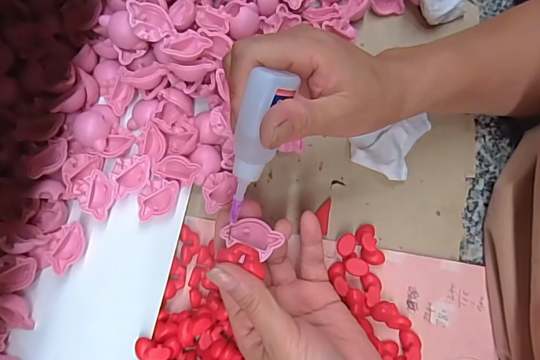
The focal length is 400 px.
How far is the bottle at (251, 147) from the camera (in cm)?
21.6
